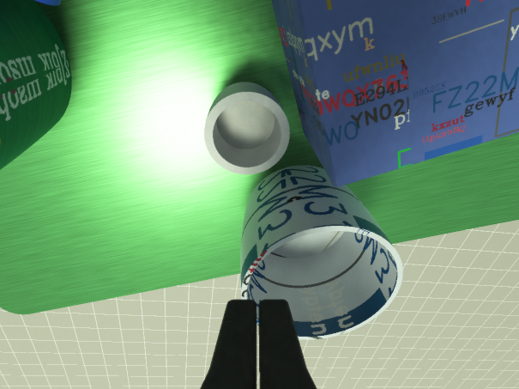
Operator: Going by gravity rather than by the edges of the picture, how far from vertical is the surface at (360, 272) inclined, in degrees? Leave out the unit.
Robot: 2
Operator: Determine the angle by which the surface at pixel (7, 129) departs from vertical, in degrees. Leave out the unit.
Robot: 0
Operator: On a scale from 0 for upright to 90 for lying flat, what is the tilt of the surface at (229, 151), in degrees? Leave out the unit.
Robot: 2
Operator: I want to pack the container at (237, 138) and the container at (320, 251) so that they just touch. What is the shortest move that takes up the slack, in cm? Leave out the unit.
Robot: 1.2
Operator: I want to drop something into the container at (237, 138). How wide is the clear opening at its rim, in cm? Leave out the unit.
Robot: 2.8
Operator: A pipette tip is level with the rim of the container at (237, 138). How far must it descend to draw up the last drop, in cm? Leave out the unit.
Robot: 1.9
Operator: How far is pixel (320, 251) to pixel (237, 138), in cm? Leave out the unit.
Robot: 8.6
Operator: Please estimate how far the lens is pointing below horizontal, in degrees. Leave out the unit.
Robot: 59
